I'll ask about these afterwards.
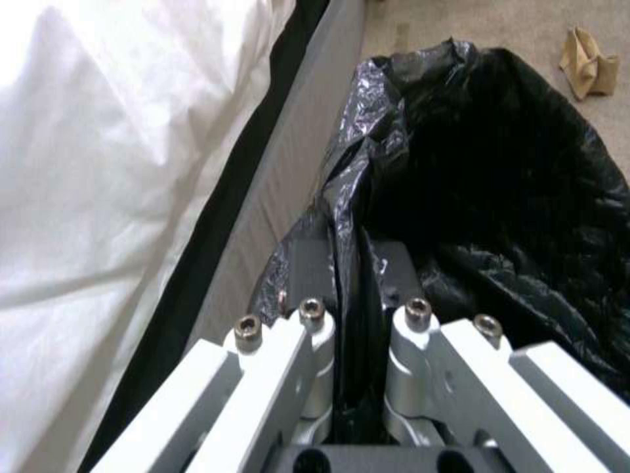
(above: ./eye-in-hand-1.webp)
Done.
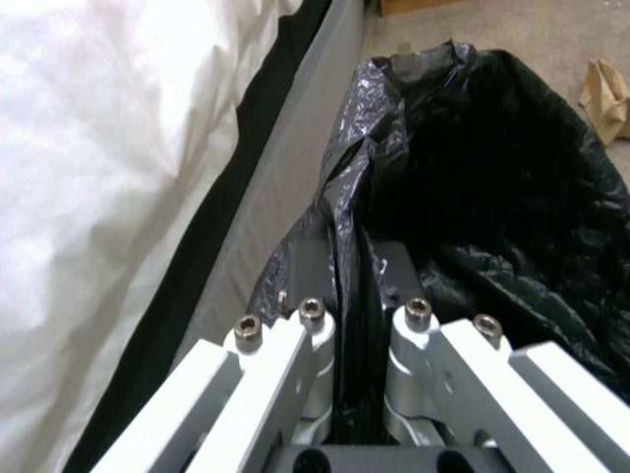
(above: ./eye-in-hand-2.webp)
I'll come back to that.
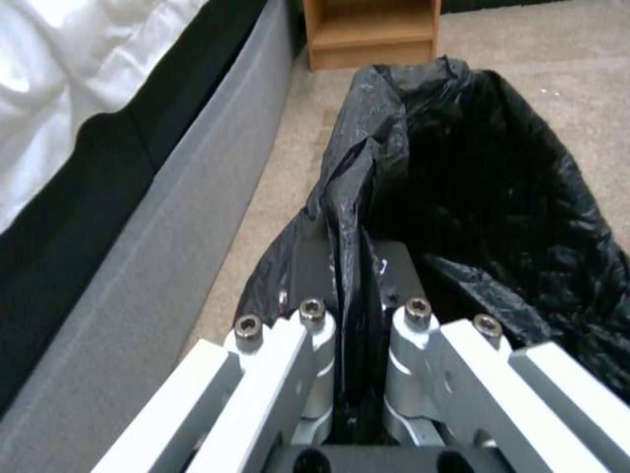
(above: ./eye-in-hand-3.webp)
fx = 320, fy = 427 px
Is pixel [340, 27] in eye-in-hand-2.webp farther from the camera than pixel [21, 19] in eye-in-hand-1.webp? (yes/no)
Yes
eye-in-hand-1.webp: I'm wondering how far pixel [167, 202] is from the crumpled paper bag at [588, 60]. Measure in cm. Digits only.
89.6
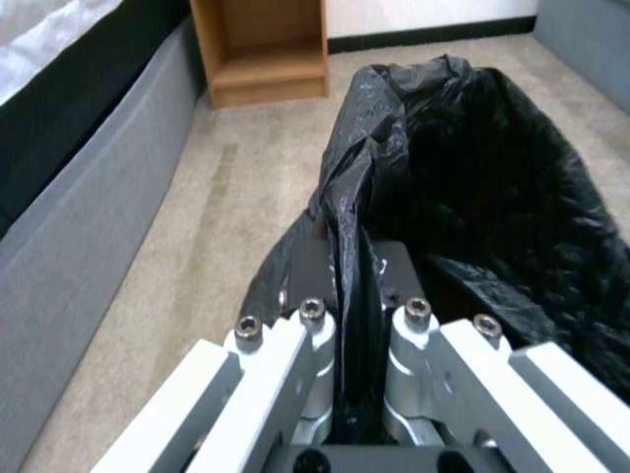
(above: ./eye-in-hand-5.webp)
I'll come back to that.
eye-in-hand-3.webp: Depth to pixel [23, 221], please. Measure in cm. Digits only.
31.0
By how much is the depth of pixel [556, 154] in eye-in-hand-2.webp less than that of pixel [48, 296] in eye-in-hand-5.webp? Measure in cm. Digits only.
30.5
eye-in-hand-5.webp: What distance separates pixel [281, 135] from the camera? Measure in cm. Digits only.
95.9
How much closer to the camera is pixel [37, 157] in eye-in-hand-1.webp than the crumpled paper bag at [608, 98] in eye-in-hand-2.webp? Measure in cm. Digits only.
42.8
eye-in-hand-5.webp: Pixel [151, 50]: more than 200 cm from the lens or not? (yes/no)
No
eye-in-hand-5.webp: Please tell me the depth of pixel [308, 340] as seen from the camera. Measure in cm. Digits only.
8.2
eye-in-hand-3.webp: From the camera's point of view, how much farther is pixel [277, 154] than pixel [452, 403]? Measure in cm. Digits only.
75.6
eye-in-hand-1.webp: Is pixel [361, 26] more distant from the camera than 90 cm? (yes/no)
Yes
